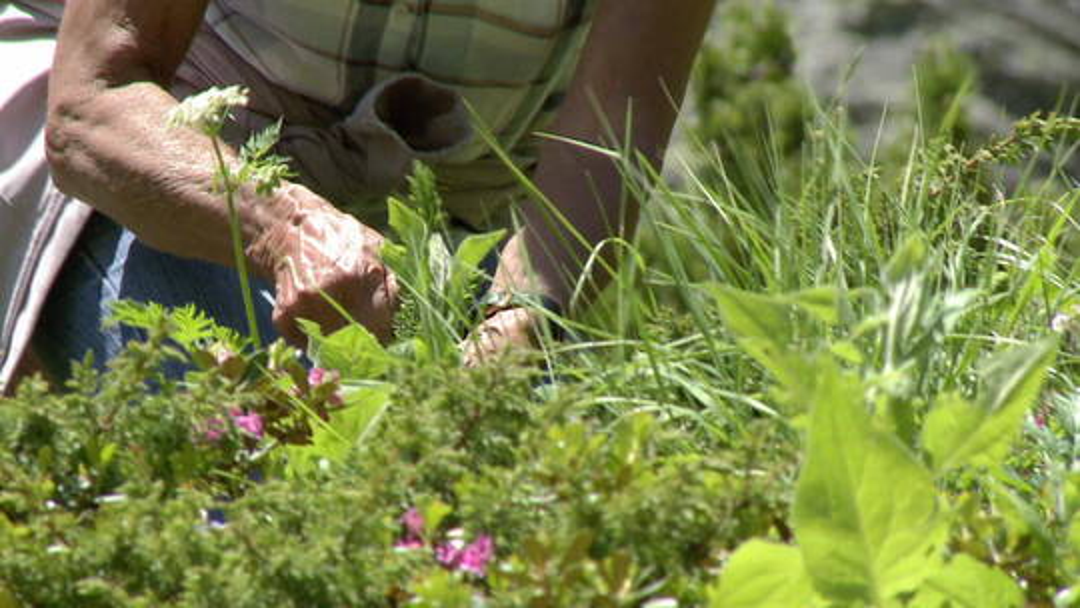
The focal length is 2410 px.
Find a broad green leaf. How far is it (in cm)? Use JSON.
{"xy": [991, 411], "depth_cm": 134.2}
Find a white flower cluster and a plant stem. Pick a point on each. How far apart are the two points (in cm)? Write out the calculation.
White flower cluster: pixel (209, 109), depth: about 154.0 cm
Plant stem: pixel (237, 245), depth: about 161.3 cm
Gap across the image: about 8.6 cm
Depth gap = 161.3 - 154.0 = 7.3 cm
Distance = sqrt(gap across the image^2 + depth gap^2) = sqrt(8.6^2 + 7.3^2) = 11.3 cm
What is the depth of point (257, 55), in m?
2.322
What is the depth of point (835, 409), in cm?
129.1
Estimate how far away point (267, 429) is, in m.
1.561
